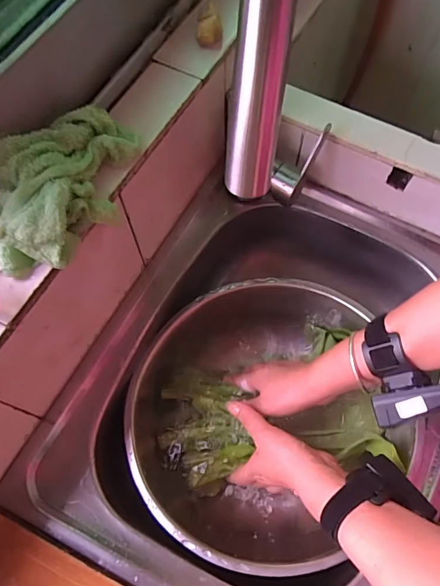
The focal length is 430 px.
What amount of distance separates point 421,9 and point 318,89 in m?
0.25

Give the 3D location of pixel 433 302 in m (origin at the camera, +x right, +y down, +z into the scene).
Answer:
(0.176, 0.008, 0.341)

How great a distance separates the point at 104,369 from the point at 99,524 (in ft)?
0.54

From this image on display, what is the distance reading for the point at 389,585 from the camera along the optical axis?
0.856 feet

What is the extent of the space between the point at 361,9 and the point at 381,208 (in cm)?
56.7

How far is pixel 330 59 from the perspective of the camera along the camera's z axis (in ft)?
3.19

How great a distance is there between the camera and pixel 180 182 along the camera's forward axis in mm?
556

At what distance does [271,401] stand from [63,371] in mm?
220

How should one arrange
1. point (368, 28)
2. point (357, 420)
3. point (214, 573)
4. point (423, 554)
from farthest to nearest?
point (368, 28)
point (357, 420)
point (214, 573)
point (423, 554)

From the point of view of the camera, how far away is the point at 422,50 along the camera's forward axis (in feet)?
3.00

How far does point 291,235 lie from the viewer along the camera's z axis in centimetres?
61.1

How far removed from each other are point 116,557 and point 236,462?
16.0cm

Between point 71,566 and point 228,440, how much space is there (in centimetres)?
19.9

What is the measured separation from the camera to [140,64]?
45.0 cm

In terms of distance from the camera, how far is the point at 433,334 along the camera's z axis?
0.34m

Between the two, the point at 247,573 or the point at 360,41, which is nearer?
the point at 247,573

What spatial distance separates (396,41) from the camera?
3.029 feet

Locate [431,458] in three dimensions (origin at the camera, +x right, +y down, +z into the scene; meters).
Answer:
(0.223, 0.174, 0.422)

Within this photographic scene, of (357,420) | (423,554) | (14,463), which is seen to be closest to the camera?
(423,554)

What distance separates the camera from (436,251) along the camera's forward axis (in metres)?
0.53

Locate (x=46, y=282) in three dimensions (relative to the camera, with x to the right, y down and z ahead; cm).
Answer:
(-13.7, -0.6, 35.4)

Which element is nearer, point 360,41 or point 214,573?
point 214,573
